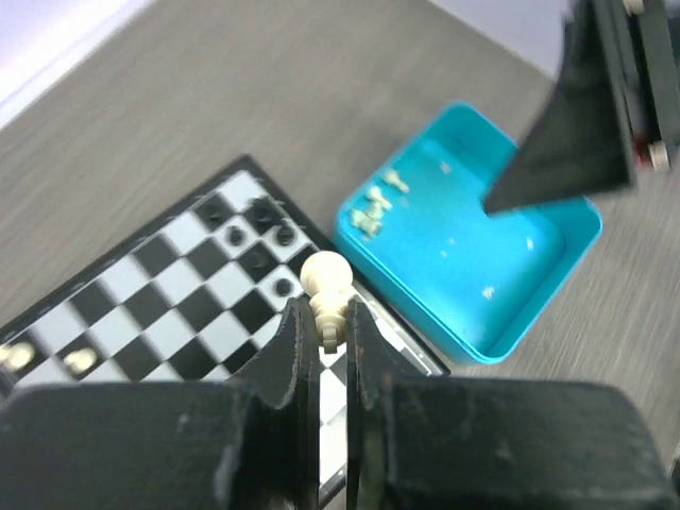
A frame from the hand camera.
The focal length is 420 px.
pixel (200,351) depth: 0.347 m
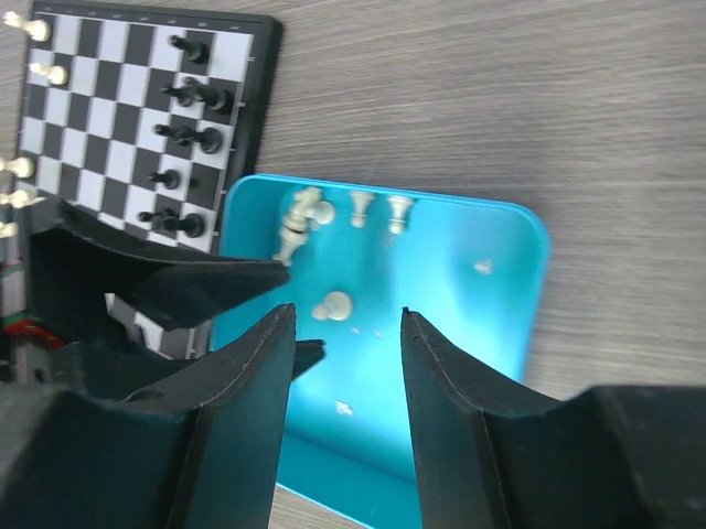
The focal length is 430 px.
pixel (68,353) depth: 0.136 m
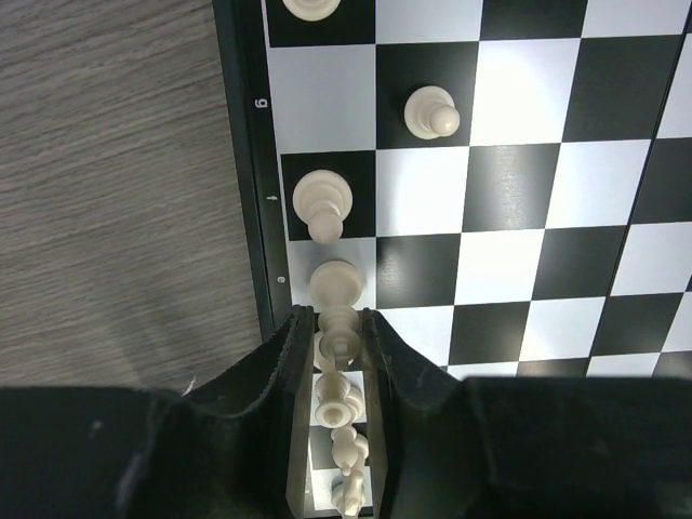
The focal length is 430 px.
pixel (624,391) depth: 0.034 m
